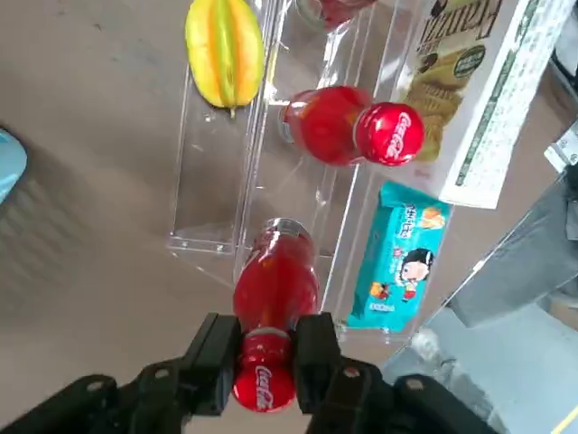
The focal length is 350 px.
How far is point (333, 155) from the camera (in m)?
0.210
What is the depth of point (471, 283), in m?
0.945
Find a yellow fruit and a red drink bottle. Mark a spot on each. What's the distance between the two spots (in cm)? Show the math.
Yellow fruit: pixel (223, 38), depth ≈ 30.3 cm
Red drink bottle: pixel (334, 122), depth ≈ 19.5 cm
Difference in the image plane ≈ 13.3 cm
Depth difference = 30.3 - 19.5 = 10.8 cm
Total distance = √(difference in the image plane² + depth difference²) = √(13.3² + 10.8²) = 17.1 cm
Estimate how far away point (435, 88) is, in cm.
20.4
